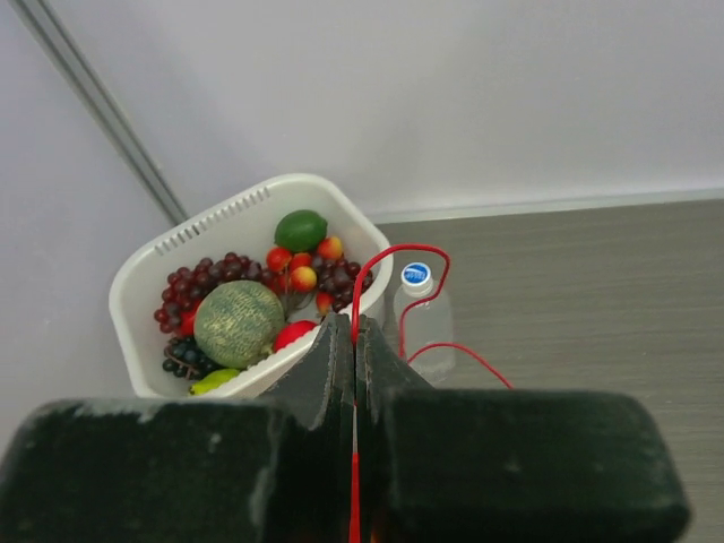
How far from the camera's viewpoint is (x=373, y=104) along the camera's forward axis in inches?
25.25

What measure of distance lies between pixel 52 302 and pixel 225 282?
0.708ft

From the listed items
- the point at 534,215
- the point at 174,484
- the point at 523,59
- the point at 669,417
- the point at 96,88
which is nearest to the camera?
the point at 174,484

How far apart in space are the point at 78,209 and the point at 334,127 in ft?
1.246

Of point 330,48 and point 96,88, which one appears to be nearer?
point 330,48

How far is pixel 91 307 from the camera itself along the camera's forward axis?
0.622 meters

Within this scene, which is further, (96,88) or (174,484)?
(96,88)

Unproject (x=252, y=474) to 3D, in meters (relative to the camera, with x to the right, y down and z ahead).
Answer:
(-0.008, 0.014, 0.031)

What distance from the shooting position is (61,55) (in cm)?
57.3

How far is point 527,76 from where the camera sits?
596 millimetres

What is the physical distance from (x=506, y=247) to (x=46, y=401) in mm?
672

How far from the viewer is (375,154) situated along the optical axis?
70.9 centimetres

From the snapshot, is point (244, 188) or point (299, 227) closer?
point (299, 227)

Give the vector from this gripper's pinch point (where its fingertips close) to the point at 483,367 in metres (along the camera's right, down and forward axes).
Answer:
(0.164, 0.106, 0.443)

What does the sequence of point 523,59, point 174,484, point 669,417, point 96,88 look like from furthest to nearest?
point 96,88
point 523,59
point 669,417
point 174,484

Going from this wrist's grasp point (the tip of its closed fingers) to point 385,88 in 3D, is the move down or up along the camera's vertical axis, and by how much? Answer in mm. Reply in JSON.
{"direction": "up", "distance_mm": 278}

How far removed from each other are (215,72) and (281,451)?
0.682 metres

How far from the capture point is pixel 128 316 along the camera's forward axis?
0.576 meters

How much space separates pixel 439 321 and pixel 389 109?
1.100 ft

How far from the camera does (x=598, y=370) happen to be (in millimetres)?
564

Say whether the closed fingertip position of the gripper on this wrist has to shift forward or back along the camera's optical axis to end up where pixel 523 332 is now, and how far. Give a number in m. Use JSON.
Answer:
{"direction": "forward", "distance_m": 0.465}

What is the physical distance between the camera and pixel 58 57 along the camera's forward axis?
0.572 metres

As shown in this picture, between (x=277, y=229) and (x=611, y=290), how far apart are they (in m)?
0.501

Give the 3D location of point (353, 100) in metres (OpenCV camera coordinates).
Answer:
(-0.014, -0.250, 0.639)

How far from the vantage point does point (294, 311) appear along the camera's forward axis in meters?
0.680

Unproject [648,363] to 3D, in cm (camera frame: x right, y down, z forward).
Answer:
(36.3, 11.4, 55.9)

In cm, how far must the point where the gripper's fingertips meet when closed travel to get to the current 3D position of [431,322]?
34.8
